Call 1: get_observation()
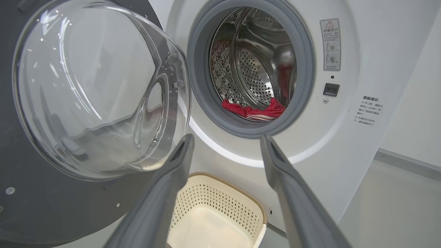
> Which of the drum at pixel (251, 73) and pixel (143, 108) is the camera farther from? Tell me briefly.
The drum at pixel (251, 73) is farther.
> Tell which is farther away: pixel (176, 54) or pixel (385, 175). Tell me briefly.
That's pixel (385, 175).
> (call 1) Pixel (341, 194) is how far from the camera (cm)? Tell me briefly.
Its depth is about 32.5cm.
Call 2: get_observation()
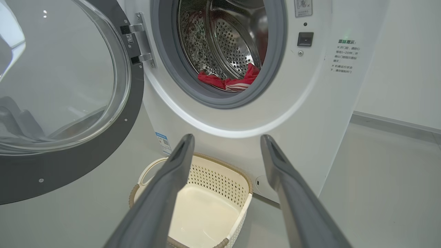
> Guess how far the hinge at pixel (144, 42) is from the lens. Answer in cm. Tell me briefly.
Depth: 42.3cm.
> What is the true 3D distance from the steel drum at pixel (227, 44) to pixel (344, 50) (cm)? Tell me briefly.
roughly 52.5cm
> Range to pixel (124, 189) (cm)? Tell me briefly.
About 58.3cm.
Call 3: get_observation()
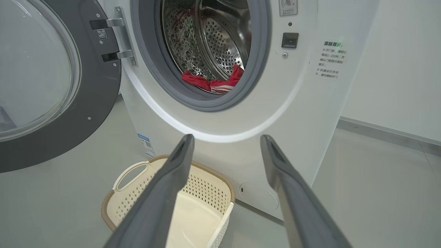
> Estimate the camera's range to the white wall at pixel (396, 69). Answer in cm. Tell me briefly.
Estimated at 56.5cm.
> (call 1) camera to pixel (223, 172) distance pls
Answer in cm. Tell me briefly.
That's 52.5cm.
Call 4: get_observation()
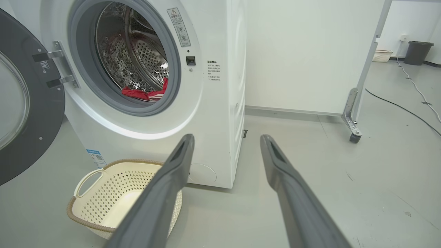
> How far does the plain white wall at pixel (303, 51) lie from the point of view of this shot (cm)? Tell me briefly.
Roughly 78.4cm from the viewpoint.
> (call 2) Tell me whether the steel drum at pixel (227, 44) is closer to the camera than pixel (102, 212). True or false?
False.
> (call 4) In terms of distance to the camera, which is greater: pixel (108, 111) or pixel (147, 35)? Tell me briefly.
The farther one is pixel (147, 35).
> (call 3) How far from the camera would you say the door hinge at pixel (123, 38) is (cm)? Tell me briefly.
It's about 39.5cm away.
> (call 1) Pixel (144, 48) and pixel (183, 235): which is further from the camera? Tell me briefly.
It's pixel (183, 235).
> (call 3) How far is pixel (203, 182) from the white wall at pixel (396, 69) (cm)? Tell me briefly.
Just about 75.5cm.
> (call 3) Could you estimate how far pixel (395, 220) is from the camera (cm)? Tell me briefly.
Close to 44.8cm.
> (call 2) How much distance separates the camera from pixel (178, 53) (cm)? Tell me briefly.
Approximately 46.1cm.
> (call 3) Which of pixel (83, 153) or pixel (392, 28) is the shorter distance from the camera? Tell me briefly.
Pixel (392, 28), I think.
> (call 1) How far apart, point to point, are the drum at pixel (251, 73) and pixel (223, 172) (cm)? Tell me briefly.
43.0cm
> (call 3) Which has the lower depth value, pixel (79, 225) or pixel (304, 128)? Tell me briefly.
Pixel (304, 128) is the nearer one.
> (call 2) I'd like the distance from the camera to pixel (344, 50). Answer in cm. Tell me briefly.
Roughly 22.3cm from the viewpoint.
